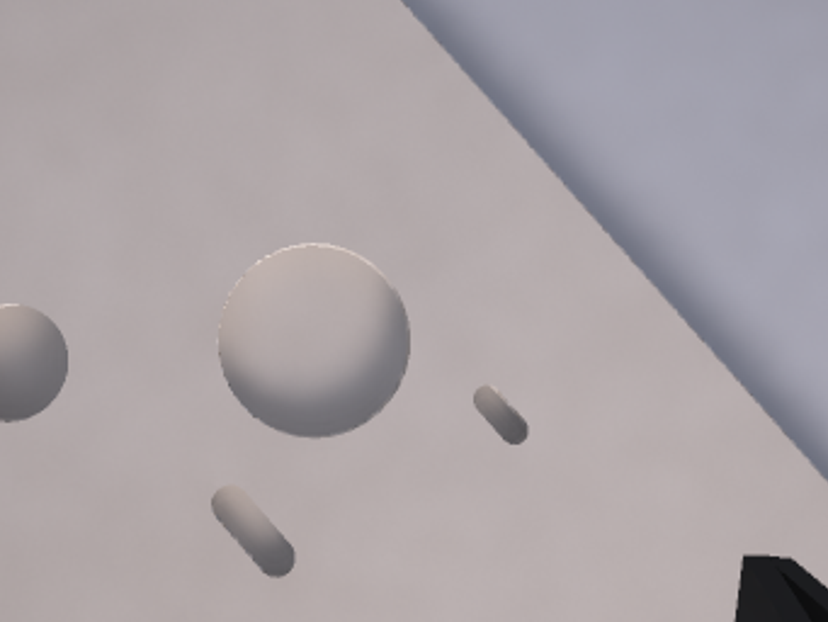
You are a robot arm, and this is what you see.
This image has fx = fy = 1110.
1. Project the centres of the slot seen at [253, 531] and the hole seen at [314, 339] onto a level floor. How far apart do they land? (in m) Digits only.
0.030
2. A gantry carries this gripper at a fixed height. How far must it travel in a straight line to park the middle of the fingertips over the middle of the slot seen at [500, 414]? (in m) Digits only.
0.042
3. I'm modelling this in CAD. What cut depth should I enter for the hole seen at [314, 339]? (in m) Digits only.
0.004
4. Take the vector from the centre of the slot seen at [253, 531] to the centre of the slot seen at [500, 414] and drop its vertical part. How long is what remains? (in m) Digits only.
0.042
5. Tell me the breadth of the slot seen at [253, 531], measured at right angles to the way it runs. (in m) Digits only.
0.006
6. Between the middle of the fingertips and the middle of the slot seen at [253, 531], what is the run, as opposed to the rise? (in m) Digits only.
0.007
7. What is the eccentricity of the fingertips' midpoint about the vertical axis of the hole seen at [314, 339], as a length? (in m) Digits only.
0.025
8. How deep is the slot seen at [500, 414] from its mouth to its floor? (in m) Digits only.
0.003
